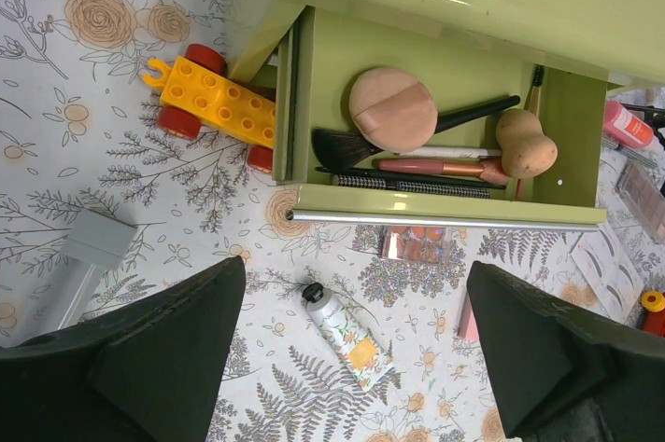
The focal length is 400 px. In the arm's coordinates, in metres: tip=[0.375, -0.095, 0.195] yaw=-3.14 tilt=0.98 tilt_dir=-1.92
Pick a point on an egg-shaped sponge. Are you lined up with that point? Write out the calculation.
Egg-shaped sponge: pixel (524, 144)
Where the gripper would land, going straight down: (250, 250)
Offset right in the image ~ 0.167 m
Offset up in the image ~ 0.079 m
Image right, in the arm's axes = (cos(yaw), sin(yaw)) = (cos(-3.14), sin(-3.14)) = (-1.000, -0.002)
Image up, in the arm's axes = (-sin(yaw), cos(yaw)) = (0.002, -1.000)
Move = offset right * image right + offset up * image up = 0.167 * (-1.000, -0.002) + 0.079 * (0.002, -1.000) = (-0.167, -0.079) m
New position = tip + move = (0.375, -0.095) + (-0.167, -0.079) = (0.208, -0.174) m
Length of the move = sqrt((-0.167)**2 + (-0.079)**2) = 0.185 m
Lined up (within 0.02 m)? 0.185 >= 0.02, so no
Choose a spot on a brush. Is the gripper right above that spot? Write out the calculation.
Brush: pixel (338, 148)
Where the gripper would land, going straight down: (250, 250)
Offset right in the image ~ 0.032 m
Offset up in the image ~ 0.066 m
Image right, in the arm's axes = (cos(yaw), sin(yaw)) = (cos(-3.14), sin(-3.14)) = (-1.000, -0.002)
Image up, in the arm's axes = (-sin(yaw), cos(yaw)) = (0.002, -1.000)
Move = offset right * image right + offset up * image up = 0.032 * (-1.000, -0.002) + 0.066 * (0.002, -1.000) = (-0.032, -0.066) m
New position = tip + move = (0.375, -0.095) + (-0.032, -0.066) = (0.343, -0.161) m
Length of the move = sqrt((-0.032)**2 + (-0.066)**2) = 0.073 m
Lined up (within 0.02 m)? 0.073 >= 0.02, so no
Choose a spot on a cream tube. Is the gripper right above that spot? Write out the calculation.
Cream tube: pixel (349, 335)
Where the gripper would land, going straight down: (250, 250)
Offset right in the image ~ 0.079 m
Offset up in the image ~ -0.071 m
Image right, in the arm's axes = (cos(yaw), sin(yaw)) = (cos(-3.14), sin(-3.14)) = (-1.000, -0.002)
Image up, in the arm's axes = (-sin(yaw), cos(yaw)) = (0.002, -1.000)
Move = offset right * image right + offset up * image up = 0.079 * (-1.000, -0.002) + (-0.071) * (0.002, -1.000) = (-0.079, 0.071) m
New position = tip + move = (0.375, -0.095) + (-0.079, 0.071) = (0.296, -0.024) m
Length of the move = sqrt((-0.079)**2 + 0.071**2) = 0.106 m
Lined up (within 0.02 m)? 0.106 >= 0.02, so no
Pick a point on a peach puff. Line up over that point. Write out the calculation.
Peach puff: pixel (392, 107)
Where the gripper would land, going straight down: (250, 250)
Offset right in the image ~ 0.064 m
Offset up in the image ~ 0.093 m
Image right, in the arm's axes = (cos(yaw), sin(yaw)) = (cos(-3.14), sin(-3.14)) = (-1.000, -0.002)
Image up, in the arm's axes = (-sin(yaw), cos(yaw)) = (0.002, -1.000)
Move = offset right * image right + offset up * image up = 0.064 * (-1.000, -0.002) + 0.093 * (0.002, -1.000) = (-0.064, -0.093) m
New position = tip + move = (0.375, -0.095) + (-0.064, -0.093) = (0.311, -0.188) m
Length of the move = sqrt((-0.064)**2 + (-0.093)**2) = 0.113 m
Lined up before moving (within 0.02 m)? 0.113 >= 0.02, so no
